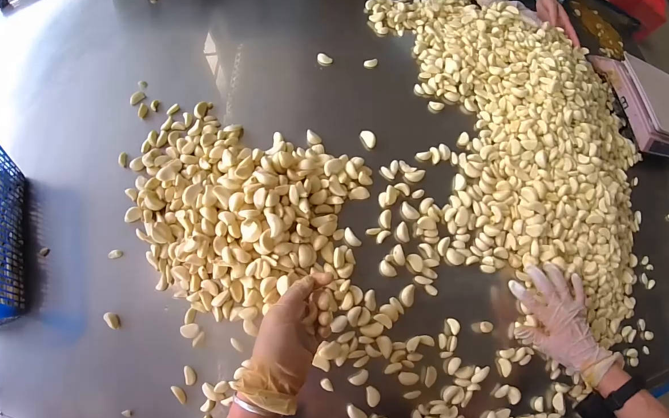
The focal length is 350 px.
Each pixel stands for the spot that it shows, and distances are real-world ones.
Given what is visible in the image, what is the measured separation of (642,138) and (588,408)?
2.158 ft

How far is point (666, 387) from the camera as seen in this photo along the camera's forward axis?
39.3 cm

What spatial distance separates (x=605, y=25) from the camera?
84.4 centimetres

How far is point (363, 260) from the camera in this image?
486mm

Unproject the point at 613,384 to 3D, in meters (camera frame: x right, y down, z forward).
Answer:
(0.368, 0.224, 0.310)

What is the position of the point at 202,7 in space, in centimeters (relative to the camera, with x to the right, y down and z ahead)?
(-34.2, -51.1, 73.4)

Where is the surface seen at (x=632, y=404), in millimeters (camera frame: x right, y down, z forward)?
(378, 241, 272)

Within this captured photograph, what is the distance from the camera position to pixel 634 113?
1.988 ft

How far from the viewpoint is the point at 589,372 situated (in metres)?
0.35

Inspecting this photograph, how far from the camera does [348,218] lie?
49.5cm

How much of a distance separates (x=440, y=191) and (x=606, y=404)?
41.5 cm

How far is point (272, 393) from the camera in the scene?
0.993 ft

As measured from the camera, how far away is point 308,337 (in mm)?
372

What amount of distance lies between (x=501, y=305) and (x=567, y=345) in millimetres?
148

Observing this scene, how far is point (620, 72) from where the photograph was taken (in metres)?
0.63
